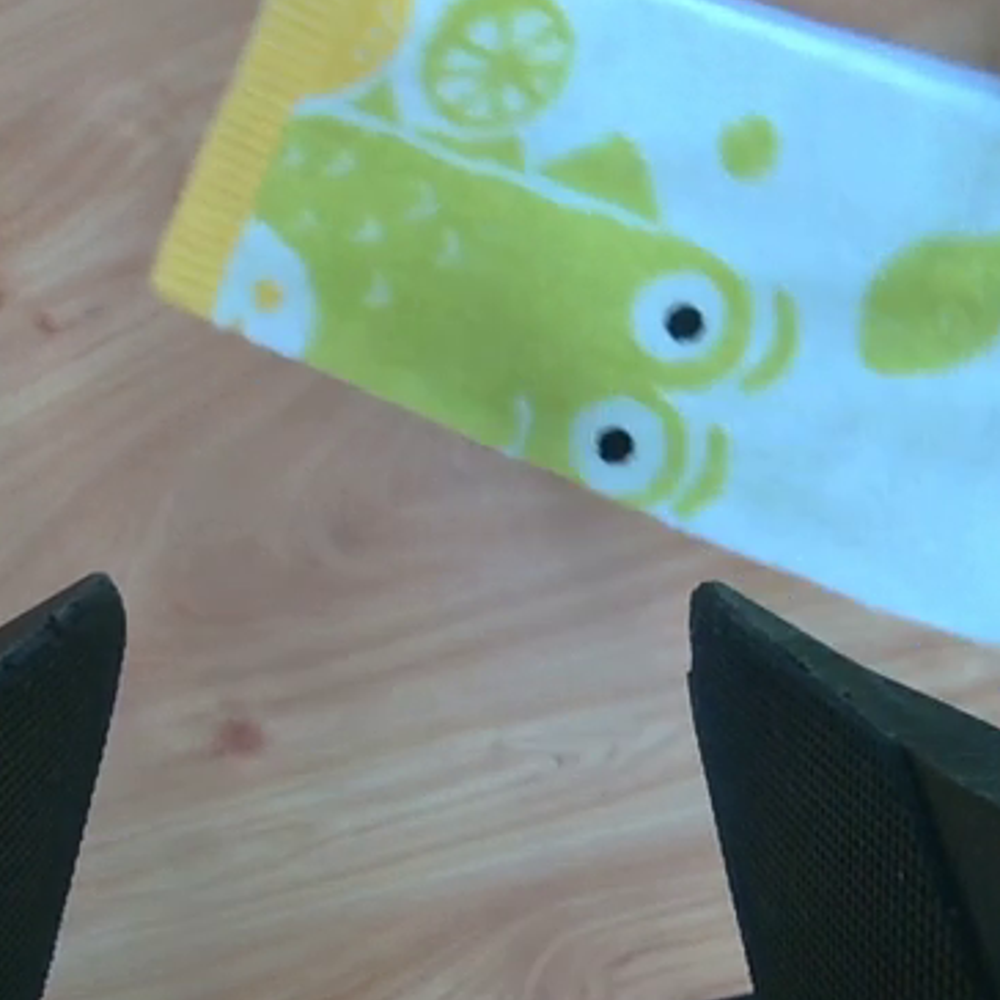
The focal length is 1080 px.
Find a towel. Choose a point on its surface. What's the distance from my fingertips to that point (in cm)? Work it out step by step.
Where the fingertips would meet: at (403, 623), depth ≈ 14.9 cm
Towel: at (872, 314), depth ≈ 25.2 cm
Forward = object depth - fingertip depth = 25.2 - 14.9 = 10.3 cm
Right of the fingertips ≈ 11.0 cm
Down from the fingertips ≈ -5.8 cm
Straight-line distance = √(forward² + right² + down²) = √(10.3² + 11.0² + (-5.8)²) = 16.1 cm
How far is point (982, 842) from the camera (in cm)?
7.5
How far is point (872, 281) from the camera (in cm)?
25.2
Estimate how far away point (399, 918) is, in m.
0.329
